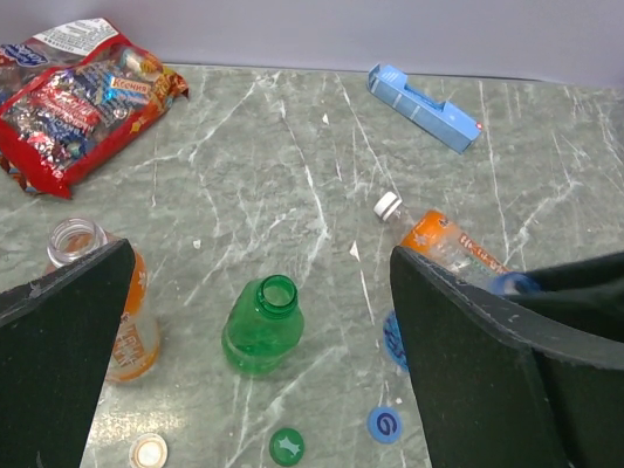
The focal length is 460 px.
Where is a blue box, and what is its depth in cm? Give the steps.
Location: (441, 119)
Edges: (370, 70), (473, 140)
Span in the image = sqrt((473 - 370)^2 + (140 - 70)^2) = 125 px
Real span: about 17.2 cm
Depth = focal length * real span / span in the image = 460 * 17.2 / 125 = 63.3 cm
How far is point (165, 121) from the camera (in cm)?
57.3
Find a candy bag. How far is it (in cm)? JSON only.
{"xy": [54, 102], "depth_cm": 48.8}
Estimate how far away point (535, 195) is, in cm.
61.8
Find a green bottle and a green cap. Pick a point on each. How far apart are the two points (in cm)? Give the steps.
Green bottle: at (262, 330), depth: about 33.2 cm
Green cap: at (286, 442), depth: about 39.7 cm
Gap across the image: about 11.9 cm
Depth gap = 39.7 - 33.2 = 6.5 cm
Distance = sqrt(gap across the image^2 + depth gap^2) = sqrt(11.9^2 + 6.5^2) = 13.6 cm
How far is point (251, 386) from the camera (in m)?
0.428
